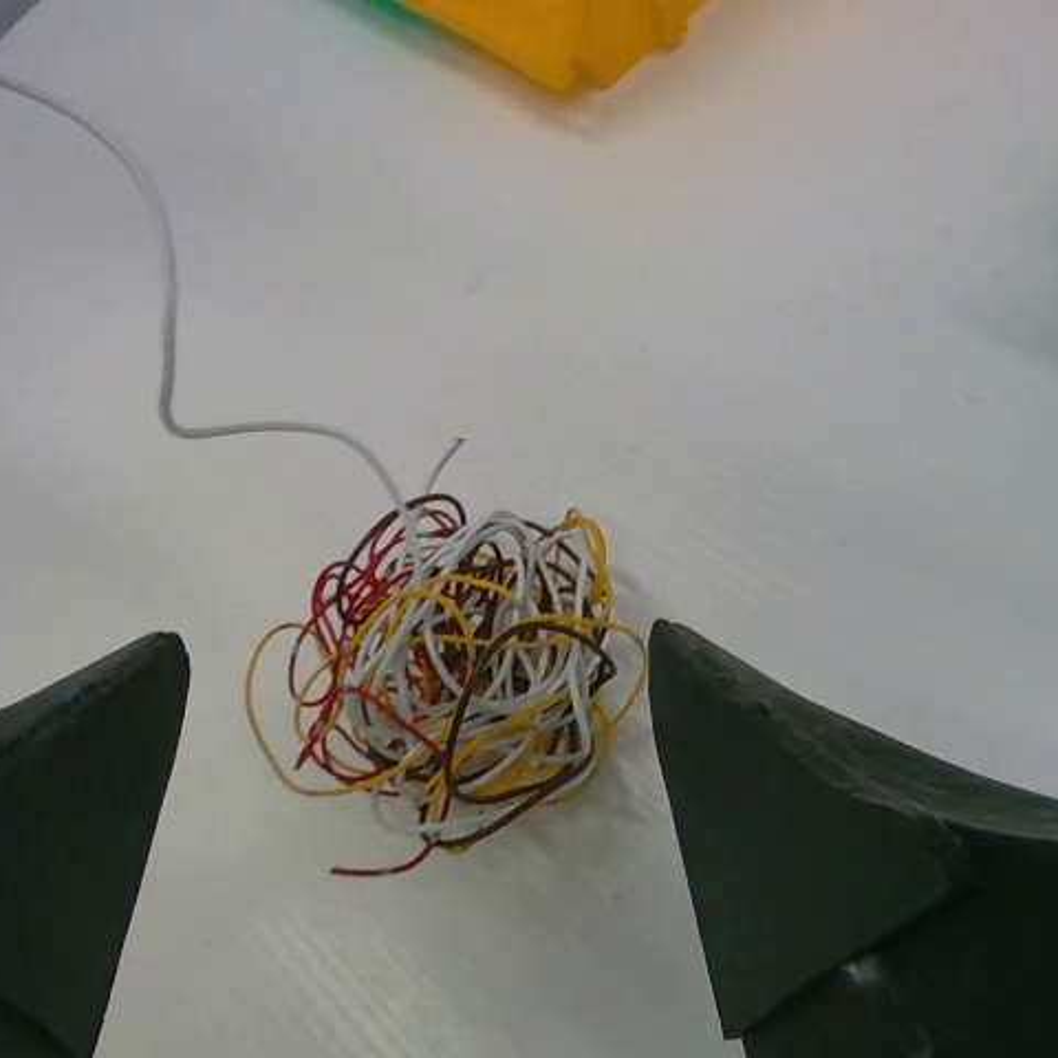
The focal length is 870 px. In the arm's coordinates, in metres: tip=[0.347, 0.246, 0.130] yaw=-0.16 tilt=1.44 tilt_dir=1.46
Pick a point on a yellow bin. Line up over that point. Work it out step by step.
Yellow bin: pixel (565, 42)
Going straight down, the gripper lands at: (554, 792)
Gap right in the image ≈ 0.035 m
Gap up in the image ≈ 0.268 m
Image right, in the arm's axes = (cos(yaw), sin(yaw)) = (cos(-0.16), sin(-0.16)) = (0.987, -0.159)
Image up, in the arm's axes = (-sin(yaw), cos(yaw)) = (0.159, 0.987)
Move = gap right * image right + gap up * image up = 0.035 * (0.987, -0.159) + 0.268 * (0.159, 0.987) = (0.077, 0.259) m
Target = tip + move = (0.347, 0.246) + (0.077, 0.259) = (0.424, 0.505) m
Length of the move = sqrt(0.077^2 + 0.259^2) = 0.270 m
Already lined up (within 0.02 m)? 0.270 >= 0.02, so no
